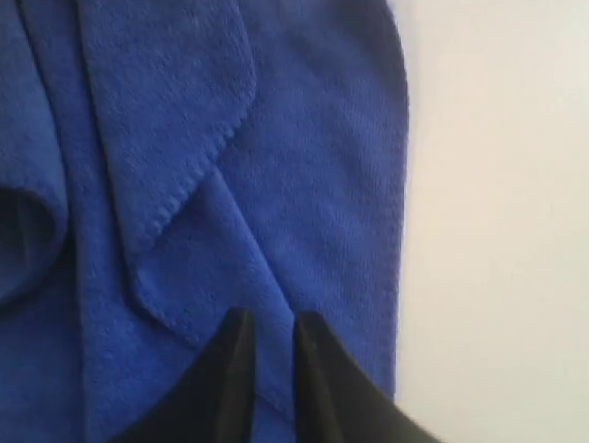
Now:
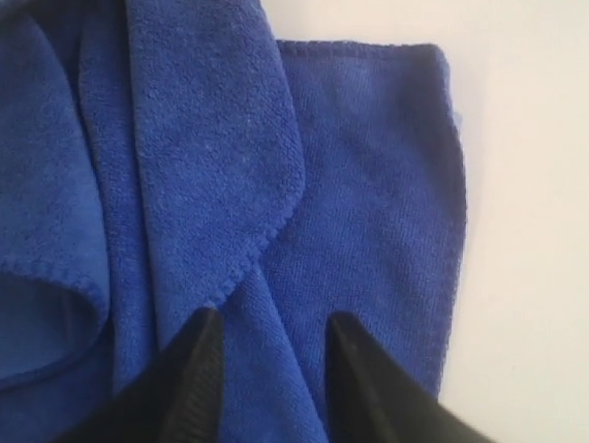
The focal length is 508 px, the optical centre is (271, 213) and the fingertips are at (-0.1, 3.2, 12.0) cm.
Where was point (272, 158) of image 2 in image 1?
[223, 57]
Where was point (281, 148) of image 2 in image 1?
[230, 46]
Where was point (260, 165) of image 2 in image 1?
[212, 66]
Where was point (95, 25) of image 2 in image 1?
out of view
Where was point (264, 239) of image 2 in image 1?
[221, 138]
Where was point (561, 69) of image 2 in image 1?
out of view
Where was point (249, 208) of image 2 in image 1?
[204, 109]
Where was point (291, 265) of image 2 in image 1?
[250, 167]
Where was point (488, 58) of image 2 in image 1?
out of view
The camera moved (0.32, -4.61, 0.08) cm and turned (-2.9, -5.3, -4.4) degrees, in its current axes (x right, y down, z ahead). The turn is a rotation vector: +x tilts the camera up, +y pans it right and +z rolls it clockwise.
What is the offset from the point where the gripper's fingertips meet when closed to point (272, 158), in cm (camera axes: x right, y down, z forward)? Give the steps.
Match in image 1: (223, 57)
Lens distortion: small
Without the rotation = (223, 57) rotated by (2.9, 5.3, 4.4) degrees = (283, 28)
Shift in y = 28 − 158 = -130 px
Pixels from centre = 28 − 213 = -185 px
Depth = (focal length × move down − pixels from centre × move ahead) ÷ shift = (508 × (-4.61) − (-185) × 0.08) ÷ (-130) = (-2341.88 − (-14.8)) ÷ (-130) = -2327.08 ÷ (-130) = 17.9 cm
Right of the camera = (x − centre x) × depth ÷ focal length = (272 − 271) × 17.9 ÷ 508 = 0.0 cm
Down from the camera = (y − centre y) × depth ÷ focal length = (158 − 213) × 17.9 ÷ 508 = -1.9 cm
Offset = (right, down, depth) − fingertips = (0.0, -1.9, 17.9) − (-0.1, 3.2, 12.0) = (0.1, -5.1, 5.9) cm
Would closing now pinch that exact spot? no
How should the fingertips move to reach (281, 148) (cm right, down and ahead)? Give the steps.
Match in image 1: (230, 46)
Lens distortion: small
Without the rotation = (230, 46) rotated by (2.9, 5.3, 4.4) degrees = (291, 16)
Shift in y = 16 − 148 = -132 px
Pixels from centre = 16 − 213 = -197 px
Depth = (focal length × move down − pixels from centre × move ahead) ÷ shift = (508 × (-4.61) − (-197) × 0.08) ÷ (-132) = (-2341.88 − (-15.76)) ÷ (-132) = -2326.12 ÷ (-132) = 17.6 cm
Right of the camera = (x − centre x) × depth ÷ focal length = (281 − 271) × 17.6 ÷ 508 = 0.3 cm
Down from the camera = (y − centre y) × depth ÷ focal length = (148 − 213) × 17.6 ÷ 508 = -2.3 cm
Offset = (right, down, depth) − fingertips = (0.3, -2.3, 17.6) − (-0.1, 3.2, 12.0) = (0.4, -5.5, 5.6) cm
Would closing now pinch that exact spot? no
